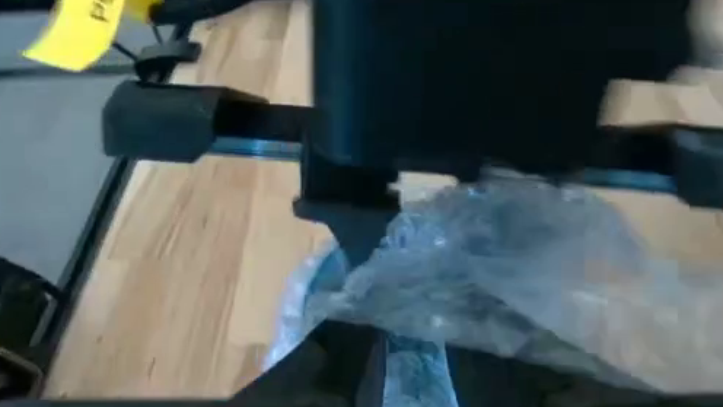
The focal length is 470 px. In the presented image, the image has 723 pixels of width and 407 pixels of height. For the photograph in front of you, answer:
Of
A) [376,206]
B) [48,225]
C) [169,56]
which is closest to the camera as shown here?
[376,206]

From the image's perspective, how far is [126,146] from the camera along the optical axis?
12.6 cm

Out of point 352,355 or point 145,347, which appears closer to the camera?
point 352,355

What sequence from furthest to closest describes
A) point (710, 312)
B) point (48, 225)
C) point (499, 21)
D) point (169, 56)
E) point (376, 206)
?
point (169, 56) → point (48, 225) → point (710, 312) → point (376, 206) → point (499, 21)

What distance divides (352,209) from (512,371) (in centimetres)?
7.2

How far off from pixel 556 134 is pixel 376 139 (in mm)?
28

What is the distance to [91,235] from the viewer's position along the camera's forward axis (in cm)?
31.5

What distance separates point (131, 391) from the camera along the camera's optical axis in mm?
244

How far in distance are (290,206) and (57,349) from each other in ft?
0.51

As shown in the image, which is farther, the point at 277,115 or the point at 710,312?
the point at 710,312

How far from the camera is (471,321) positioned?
82mm

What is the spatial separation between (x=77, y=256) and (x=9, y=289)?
0.05 m

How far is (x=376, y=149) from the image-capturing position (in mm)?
75

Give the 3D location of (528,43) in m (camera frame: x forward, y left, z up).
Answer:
(0.067, -0.024, 0.023)

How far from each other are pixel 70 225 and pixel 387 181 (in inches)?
11.18

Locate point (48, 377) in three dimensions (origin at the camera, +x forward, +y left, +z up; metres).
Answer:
(0.253, 0.168, -0.093)

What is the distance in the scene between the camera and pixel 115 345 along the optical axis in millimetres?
262

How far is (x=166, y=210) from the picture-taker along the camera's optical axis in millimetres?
324

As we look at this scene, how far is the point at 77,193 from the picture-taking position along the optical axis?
0.34 metres

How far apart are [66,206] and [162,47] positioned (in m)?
0.17

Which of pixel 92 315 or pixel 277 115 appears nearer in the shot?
pixel 277 115

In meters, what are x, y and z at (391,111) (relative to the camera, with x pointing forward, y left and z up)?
(0.073, -0.005, 0.014)

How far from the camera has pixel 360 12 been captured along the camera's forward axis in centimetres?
6.6
